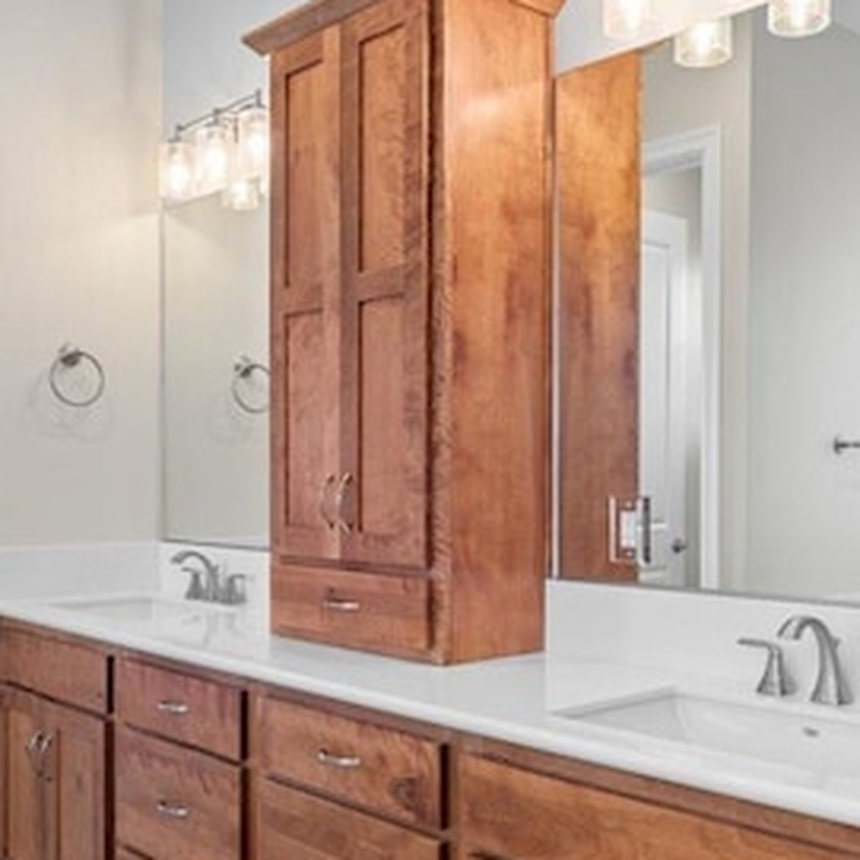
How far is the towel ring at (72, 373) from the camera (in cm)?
342.0
